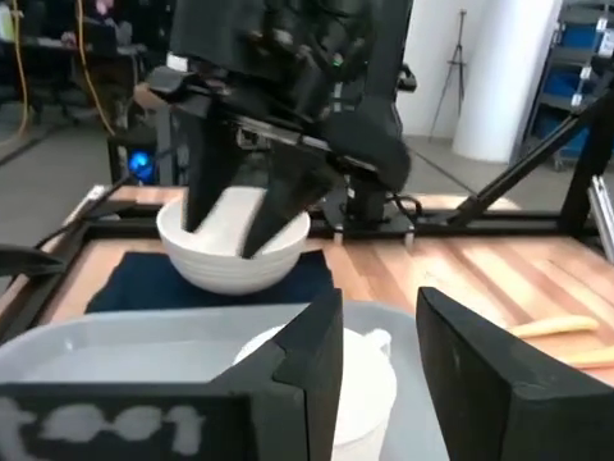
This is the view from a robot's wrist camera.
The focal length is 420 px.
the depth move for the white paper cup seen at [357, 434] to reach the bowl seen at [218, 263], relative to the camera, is farther
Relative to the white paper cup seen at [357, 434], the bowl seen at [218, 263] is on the left in the image.
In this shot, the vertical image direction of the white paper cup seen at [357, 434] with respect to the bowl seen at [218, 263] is down.
